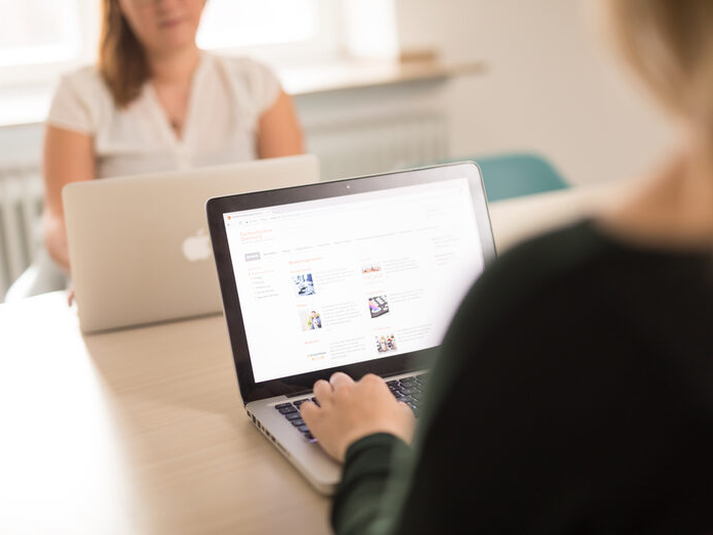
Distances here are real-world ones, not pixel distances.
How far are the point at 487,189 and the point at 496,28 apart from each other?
1.37 meters

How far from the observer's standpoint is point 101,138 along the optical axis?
6.47 feet

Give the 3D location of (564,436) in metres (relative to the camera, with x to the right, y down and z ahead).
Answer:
(0.10, 0.08, 0.42)

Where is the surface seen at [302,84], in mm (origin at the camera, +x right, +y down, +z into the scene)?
(-174, -589, 2737)

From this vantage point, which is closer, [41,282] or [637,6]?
[637,6]

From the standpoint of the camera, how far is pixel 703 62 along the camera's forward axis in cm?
37

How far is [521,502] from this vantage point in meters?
0.43

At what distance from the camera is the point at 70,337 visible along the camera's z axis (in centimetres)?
128

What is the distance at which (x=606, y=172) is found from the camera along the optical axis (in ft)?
11.1

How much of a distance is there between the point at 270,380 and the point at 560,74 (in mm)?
2602

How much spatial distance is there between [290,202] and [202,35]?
2.11 metres

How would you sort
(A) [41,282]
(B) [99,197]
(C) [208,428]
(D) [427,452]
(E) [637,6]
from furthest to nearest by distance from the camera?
1. (A) [41,282]
2. (B) [99,197]
3. (C) [208,428]
4. (D) [427,452]
5. (E) [637,6]

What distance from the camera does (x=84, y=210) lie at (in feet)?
3.99

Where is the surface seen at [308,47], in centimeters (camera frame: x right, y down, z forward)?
(-18, -81, 313)

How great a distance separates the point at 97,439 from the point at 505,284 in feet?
2.07

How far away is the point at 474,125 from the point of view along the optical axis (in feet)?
10.5

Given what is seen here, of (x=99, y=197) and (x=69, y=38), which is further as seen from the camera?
(x=69, y=38)

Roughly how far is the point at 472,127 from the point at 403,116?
11.0 inches

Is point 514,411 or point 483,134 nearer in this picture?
point 514,411

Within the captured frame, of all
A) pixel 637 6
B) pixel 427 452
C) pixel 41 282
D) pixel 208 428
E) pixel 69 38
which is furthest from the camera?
pixel 69 38

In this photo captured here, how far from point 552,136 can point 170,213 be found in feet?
7.72

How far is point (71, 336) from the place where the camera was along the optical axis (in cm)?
129

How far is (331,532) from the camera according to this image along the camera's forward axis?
686 mm
